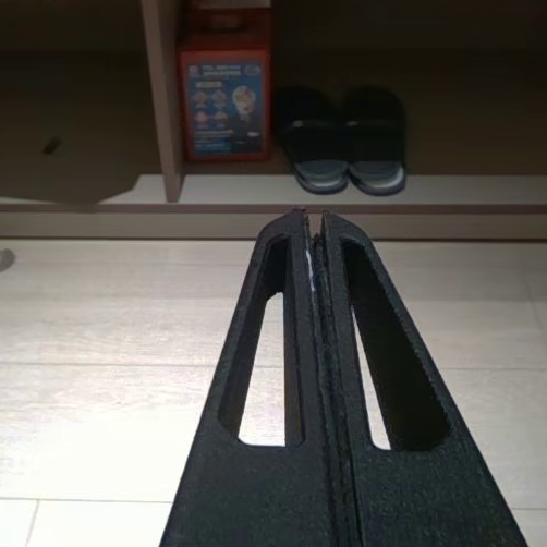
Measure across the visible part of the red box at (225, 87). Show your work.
Physical size ≈ 23.0 cm
Opposite edges: (225, 10), (225, 160)
Size in pixels = 160 - 10 = 150 px
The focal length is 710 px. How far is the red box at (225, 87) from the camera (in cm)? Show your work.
Distance from the camera = focal length * physical size / size in pixels = 710 * 23.0 / 150 = 108.9 cm
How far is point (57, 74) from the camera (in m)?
1.352
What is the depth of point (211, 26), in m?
1.076
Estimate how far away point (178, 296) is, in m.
1.030
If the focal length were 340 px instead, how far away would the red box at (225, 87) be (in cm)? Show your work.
Distance from the camera = focal length * physical size / size in pixels = 340 * 23.0 / 150 = 52.1 cm
